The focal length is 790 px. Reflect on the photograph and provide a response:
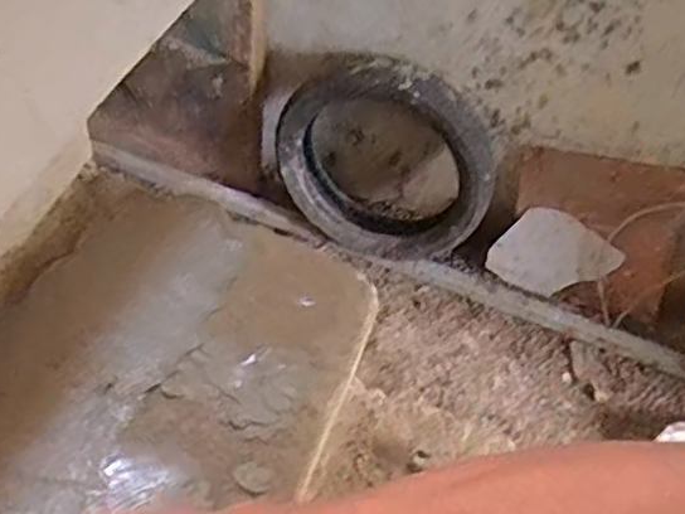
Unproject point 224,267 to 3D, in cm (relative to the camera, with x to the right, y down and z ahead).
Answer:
(-9.6, 0.9, 64.6)

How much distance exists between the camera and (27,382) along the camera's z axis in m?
0.599

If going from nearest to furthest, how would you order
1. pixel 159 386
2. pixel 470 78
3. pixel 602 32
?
pixel 159 386
pixel 602 32
pixel 470 78

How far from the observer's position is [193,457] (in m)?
0.574

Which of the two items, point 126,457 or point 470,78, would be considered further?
point 470,78

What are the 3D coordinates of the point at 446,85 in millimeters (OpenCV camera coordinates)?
(211, -349, 1589)

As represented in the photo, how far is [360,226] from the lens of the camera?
1.827 m

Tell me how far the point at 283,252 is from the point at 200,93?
1.210 metres

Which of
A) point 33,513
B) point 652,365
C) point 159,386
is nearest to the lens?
point 33,513

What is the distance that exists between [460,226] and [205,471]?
128.9 centimetres

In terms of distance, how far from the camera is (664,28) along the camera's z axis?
4.491 ft

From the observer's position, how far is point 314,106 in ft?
5.791

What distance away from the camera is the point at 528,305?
1830 mm

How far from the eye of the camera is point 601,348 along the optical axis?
5.896 ft

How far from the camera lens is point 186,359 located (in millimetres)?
611

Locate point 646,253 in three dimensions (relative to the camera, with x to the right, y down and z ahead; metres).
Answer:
(0.670, -0.007, 1.707)

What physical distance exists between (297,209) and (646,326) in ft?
2.774

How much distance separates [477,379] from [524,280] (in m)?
0.260

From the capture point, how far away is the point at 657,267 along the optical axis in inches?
67.14

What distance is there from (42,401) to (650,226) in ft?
4.633

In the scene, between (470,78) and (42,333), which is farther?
(470,78)

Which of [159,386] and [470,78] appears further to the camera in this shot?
[470,78]

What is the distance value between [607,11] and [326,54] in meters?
0.563
